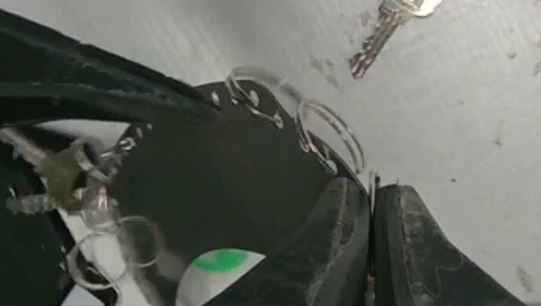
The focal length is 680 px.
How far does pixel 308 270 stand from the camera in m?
0.092

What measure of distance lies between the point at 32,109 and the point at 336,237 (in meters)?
0.066

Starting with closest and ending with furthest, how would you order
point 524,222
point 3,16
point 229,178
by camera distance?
point 3,16 → point 229,178 → point 524,222

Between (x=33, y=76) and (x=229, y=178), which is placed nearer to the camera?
(x=33, y=76)

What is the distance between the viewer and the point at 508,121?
0.257 meters

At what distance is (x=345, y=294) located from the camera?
91mm

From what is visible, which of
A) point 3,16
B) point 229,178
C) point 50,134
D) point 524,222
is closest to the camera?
point 3,16

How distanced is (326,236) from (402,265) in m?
0.016

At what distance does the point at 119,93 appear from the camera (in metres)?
0.121

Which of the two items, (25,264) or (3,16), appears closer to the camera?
(3,16)

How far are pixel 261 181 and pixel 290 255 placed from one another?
68mm

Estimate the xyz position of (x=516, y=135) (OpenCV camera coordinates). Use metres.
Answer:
(0.097, -0.006, 0.257)

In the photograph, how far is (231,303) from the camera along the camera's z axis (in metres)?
0.082

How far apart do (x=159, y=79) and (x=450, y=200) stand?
0.168 meters

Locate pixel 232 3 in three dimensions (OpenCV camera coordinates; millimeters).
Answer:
(-14, -60, 277)

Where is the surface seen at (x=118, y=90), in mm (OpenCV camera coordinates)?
(-25, -11, 120)

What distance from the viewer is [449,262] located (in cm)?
9.2

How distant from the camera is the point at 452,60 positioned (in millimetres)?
260

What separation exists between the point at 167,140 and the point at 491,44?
143 mm

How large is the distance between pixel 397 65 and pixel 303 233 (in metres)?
0.170

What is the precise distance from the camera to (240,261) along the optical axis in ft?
0.569

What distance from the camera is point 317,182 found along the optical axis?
0.162 meters
